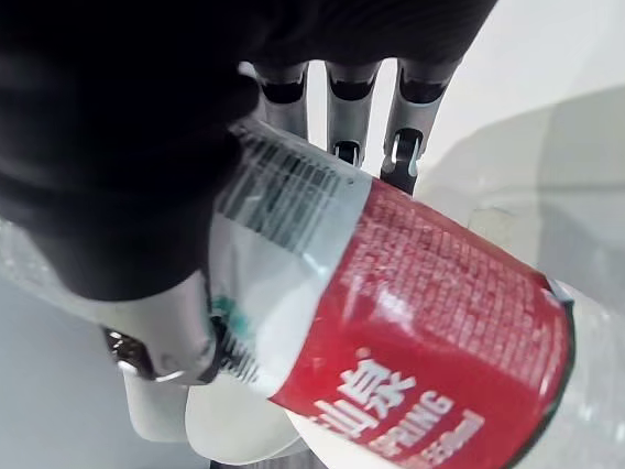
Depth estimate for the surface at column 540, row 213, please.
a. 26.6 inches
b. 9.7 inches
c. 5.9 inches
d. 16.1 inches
c
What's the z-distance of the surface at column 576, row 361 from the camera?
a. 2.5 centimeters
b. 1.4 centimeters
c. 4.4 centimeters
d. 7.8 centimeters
d
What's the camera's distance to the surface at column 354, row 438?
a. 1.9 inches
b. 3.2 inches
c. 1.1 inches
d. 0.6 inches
b
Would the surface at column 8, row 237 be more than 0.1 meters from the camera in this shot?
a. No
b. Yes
a
